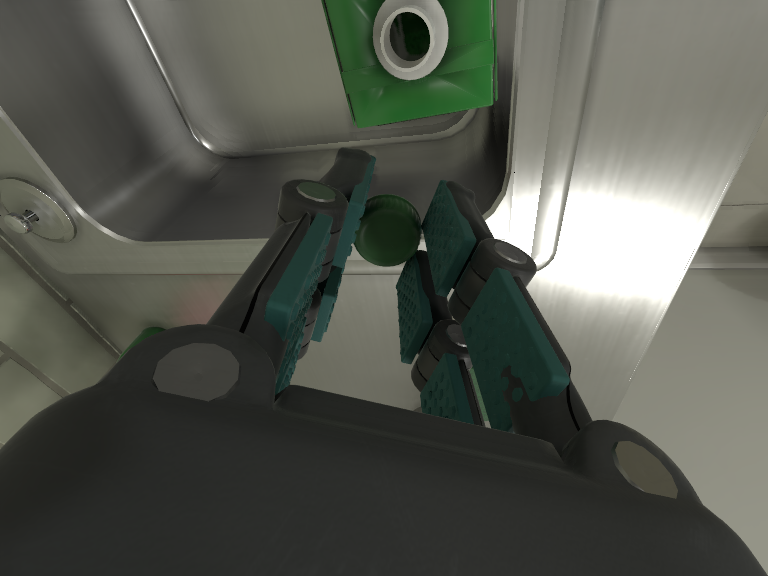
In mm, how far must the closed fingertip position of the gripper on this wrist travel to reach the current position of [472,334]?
51

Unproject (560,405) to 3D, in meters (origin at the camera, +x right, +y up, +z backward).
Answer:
(0.030, -0.020, -0.061)

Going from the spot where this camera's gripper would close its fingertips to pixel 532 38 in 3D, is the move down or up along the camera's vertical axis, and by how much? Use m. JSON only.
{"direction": "up", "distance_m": 0.115}

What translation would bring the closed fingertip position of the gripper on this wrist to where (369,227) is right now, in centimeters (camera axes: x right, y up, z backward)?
(-0.6, 0.9, -0.5)

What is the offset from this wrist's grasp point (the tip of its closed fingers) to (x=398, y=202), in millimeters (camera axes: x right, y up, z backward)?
(5, 18, -4)

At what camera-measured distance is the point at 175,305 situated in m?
0.403

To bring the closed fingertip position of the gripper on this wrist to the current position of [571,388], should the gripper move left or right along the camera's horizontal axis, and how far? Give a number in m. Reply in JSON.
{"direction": "right", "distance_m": 0.032}

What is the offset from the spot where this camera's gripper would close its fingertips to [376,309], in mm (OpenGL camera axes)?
(-8, -34, -218)

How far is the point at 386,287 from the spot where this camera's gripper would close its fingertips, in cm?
19.7

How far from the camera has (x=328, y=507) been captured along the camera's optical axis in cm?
3.0

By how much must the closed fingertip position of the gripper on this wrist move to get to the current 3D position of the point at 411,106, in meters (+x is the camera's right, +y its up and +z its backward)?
(0.012, 0.073, -0.043)

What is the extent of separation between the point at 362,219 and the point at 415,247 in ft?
0.075

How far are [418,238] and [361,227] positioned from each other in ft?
0.071

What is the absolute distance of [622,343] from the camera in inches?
12.52

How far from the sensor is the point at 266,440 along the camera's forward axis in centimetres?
3.3

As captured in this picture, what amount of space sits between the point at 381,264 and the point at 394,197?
0.026m

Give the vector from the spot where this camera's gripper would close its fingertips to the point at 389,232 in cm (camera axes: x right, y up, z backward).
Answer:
(0.1, 0.7, -0.5)

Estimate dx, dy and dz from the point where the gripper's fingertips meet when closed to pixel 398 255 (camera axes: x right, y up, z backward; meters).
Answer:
(0.005, -0.001, -0.011)

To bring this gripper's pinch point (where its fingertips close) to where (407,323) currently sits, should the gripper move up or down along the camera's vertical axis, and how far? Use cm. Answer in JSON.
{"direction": "down", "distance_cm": 2.6}

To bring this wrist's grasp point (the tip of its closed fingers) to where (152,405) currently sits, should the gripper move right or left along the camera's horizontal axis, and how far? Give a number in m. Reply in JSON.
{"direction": "left", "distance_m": 0.022}
